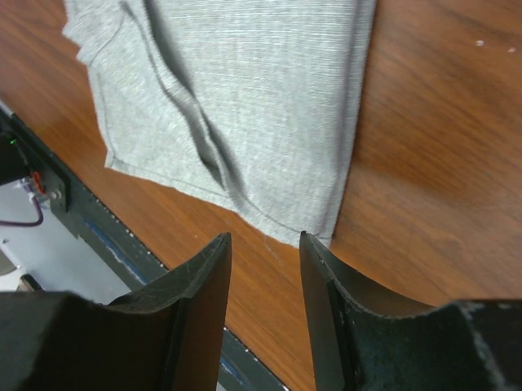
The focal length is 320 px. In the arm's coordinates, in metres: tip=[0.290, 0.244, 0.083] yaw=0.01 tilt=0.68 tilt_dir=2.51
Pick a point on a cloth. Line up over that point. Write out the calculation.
Cloth: pixel (227, 99)
Where the gripper would land: (326, 185)
Gap right in the image: about -0.076 m
Gap up in the image: about 0.045 m
Image right, in the arm's axes = (cos(yaw), sin(yaw)) = (cos(0.01), sin(0.01)) = (1.000, 0.010)
Image up, in the arm's axes = (-sin(yaw), cos(yaw)) = (-0.010, 1.000)
Move = gap right * image right + gap up * image up = -0.076 * (1.000, 0.010) + 0.045 * (-0.010, 1.000) = (-0.076, 0.044) m
Target = tip + move = (0.290, 0.244) + (-0.076, 0.044) = (0.214, 0.288) m
Distance to move = sqrt((-0.076)^2 + 0.044^2) = 0.088 m
Lined up already (within 0.02 m)? 0.088 >= 0.02, so no
